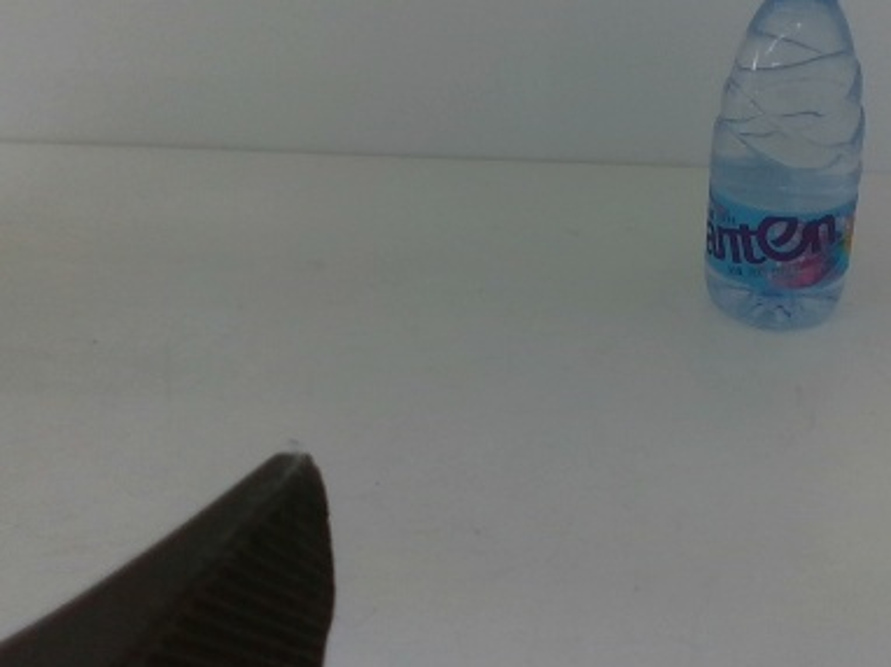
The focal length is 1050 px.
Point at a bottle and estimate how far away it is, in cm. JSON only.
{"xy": [791, 122], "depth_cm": 42.9}
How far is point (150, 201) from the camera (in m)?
0.58
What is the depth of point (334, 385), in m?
0.43
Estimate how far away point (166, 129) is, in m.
0.66
